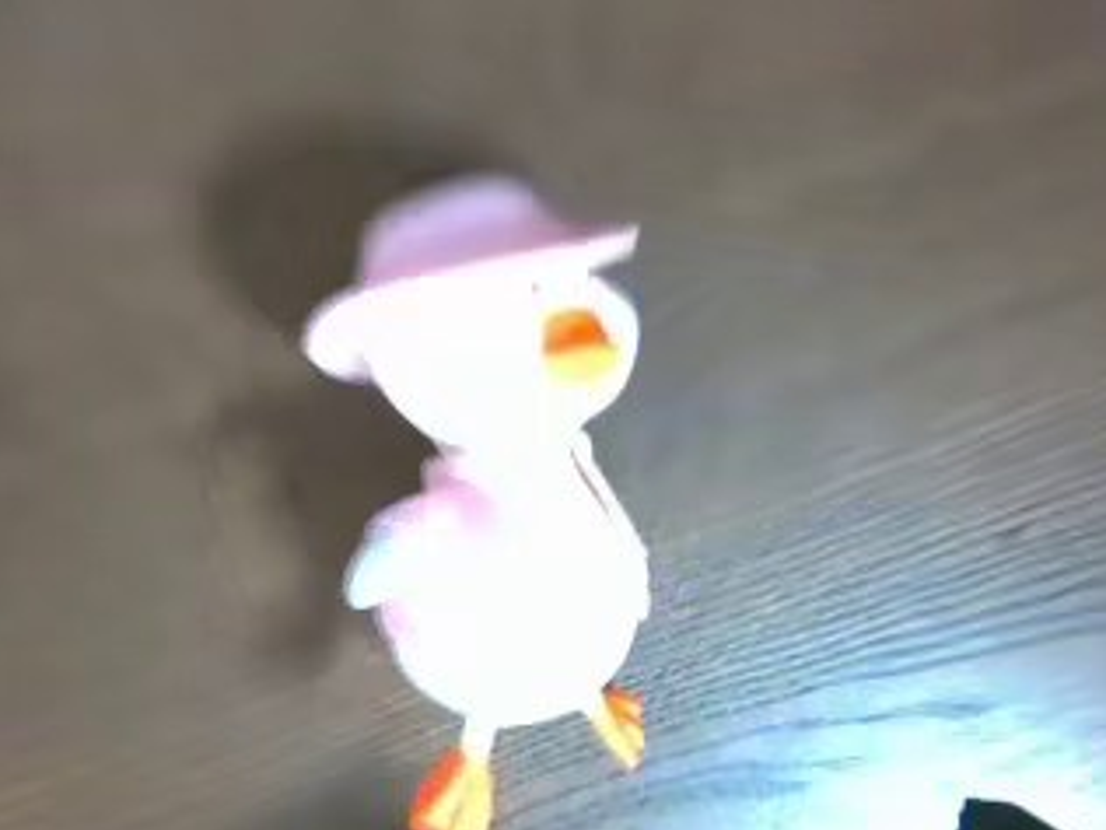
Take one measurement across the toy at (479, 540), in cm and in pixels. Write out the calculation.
Physical size ≈ 12.2 cm
Opposite edges: (466, 180), (490, 814)
Size in pixels = √((490 - 466)² + (814 - 180)²) = 634 px
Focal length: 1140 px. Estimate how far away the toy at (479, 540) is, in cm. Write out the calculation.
Depth = focal length × physical size / size in pixels = 1140 × 12.2 / 634 = 21.9 cm
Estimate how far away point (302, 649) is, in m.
0.254
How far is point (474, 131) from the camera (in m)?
0.251
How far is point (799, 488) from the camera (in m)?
0.263
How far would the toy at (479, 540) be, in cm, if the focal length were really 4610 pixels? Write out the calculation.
Depth = focal length × physical size / size in pixels = 4610 × 12.2 / 634 = 88.7 cm
